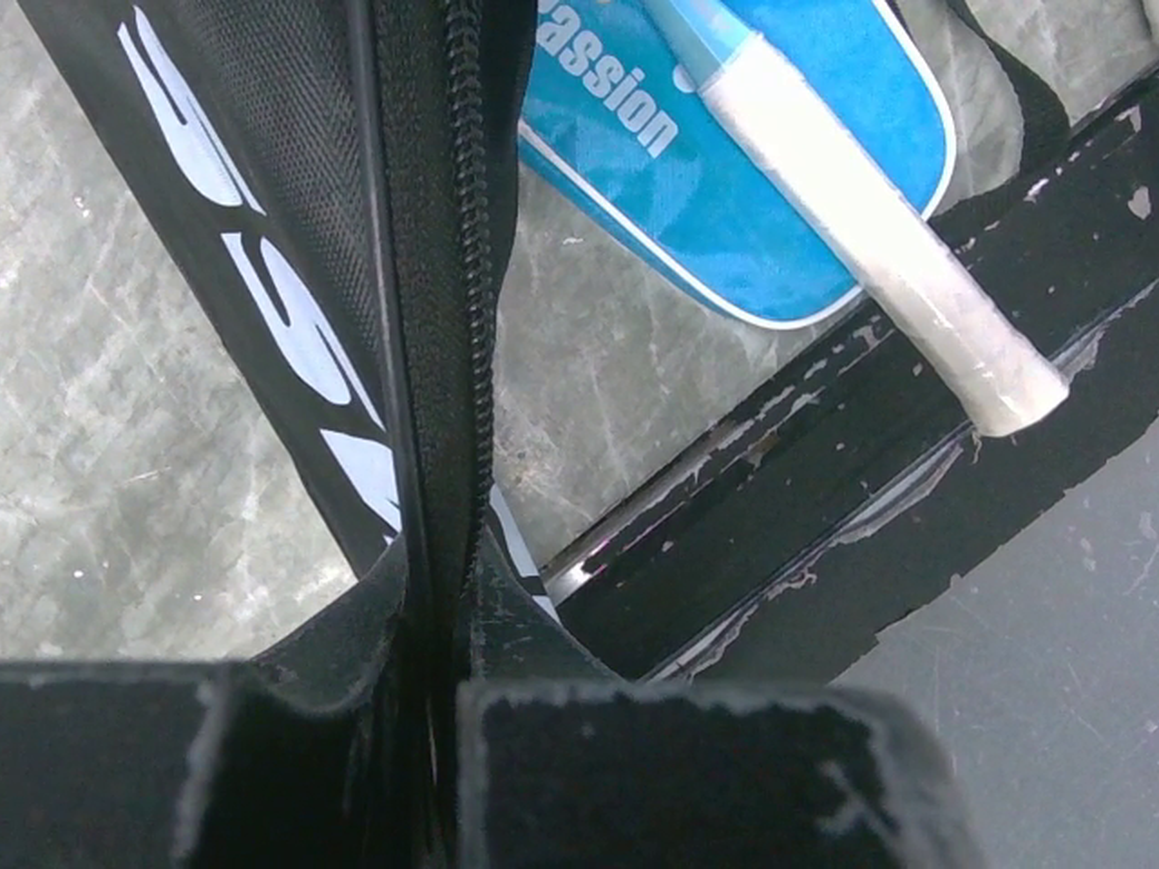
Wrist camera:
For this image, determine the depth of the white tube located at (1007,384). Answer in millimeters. 258 millimeters
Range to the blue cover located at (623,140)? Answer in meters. 0.255 meters
